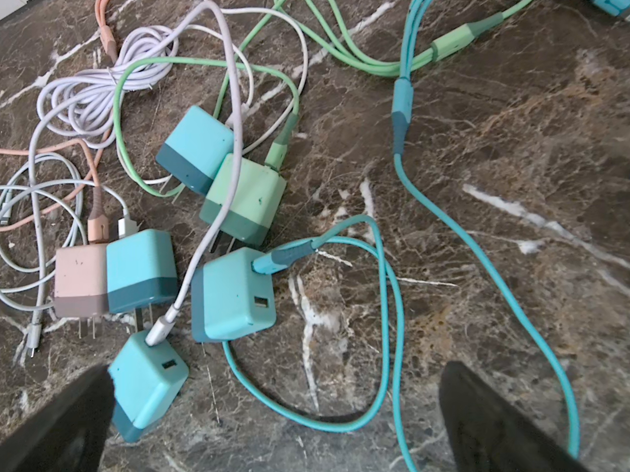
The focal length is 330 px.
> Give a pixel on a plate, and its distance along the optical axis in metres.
No plate in view
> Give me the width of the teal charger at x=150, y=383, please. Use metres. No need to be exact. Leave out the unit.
0.04
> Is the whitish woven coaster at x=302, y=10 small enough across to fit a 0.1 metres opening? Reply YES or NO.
Can't see any whitish woven coaster
